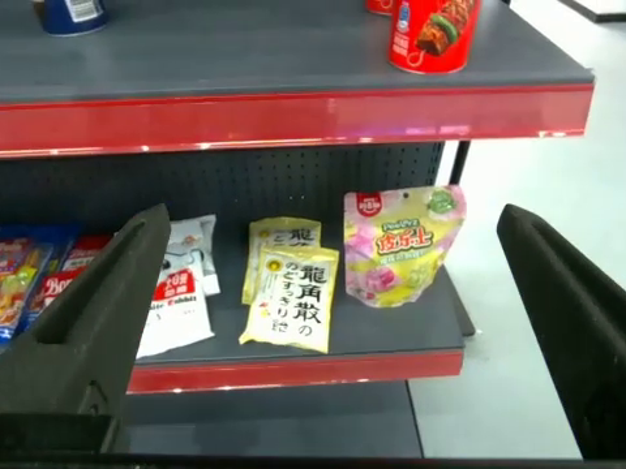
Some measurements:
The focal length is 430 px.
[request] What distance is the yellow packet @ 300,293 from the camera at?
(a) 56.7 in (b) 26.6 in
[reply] b
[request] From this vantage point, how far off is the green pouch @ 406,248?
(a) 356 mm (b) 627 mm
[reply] b
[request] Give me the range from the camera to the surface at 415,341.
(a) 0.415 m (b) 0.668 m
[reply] b
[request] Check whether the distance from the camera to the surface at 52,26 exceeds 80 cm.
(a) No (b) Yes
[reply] a
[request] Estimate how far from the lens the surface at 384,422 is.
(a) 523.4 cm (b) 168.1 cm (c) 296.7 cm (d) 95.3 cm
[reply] d
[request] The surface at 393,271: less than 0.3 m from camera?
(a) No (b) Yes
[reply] a
